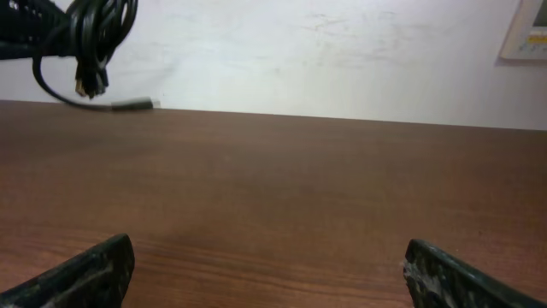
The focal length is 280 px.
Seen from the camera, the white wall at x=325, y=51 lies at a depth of 550mm.
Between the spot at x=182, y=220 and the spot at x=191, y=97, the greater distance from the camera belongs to the spot at x=191, y=97.
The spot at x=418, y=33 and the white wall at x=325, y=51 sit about 172mm from each other.
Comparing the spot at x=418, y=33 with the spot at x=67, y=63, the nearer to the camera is the spot at x=418, y=33.
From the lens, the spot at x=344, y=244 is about 311mm away.
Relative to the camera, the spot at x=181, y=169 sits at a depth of 439mm.
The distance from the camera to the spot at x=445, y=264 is 74mm.
